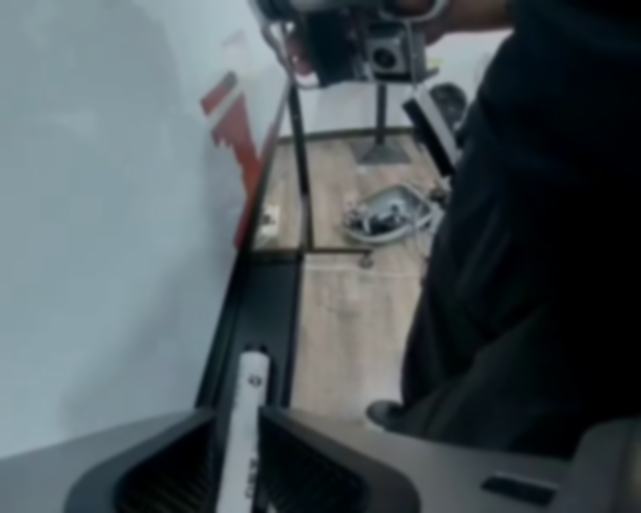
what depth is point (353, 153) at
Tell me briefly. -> Point (353, 153) sits 74.1 in from the camera.
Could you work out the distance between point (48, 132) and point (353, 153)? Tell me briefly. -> Going straight from point (48, 132) to point (353, 153) covers 78.6 in.
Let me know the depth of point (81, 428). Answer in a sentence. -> From the viewpoint of this photo, point (81, 428) is 1.7 in away.
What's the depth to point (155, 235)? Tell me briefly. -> Looking through the camera, point (155, 235) is about 3.4 in away.
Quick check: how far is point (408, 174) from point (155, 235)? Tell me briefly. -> Point (408, 174) and point (155, 235) are 69.4 in apart.
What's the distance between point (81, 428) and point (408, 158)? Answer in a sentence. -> In the real scene, point (81, 428) and point (408, 158) are separated by 77.5 in, point to point.
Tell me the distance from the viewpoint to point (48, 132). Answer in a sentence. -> As far as I can tell, point (48, 132) is 1.6 in from the camera.
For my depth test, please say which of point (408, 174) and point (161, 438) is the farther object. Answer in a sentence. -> Between point (408, 174) and point (161, 438), the one lying at greater depth is point (408, 174).
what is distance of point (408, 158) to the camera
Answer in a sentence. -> Seen from the camera, point (408, 158) lies at a depth of 69.2 in.
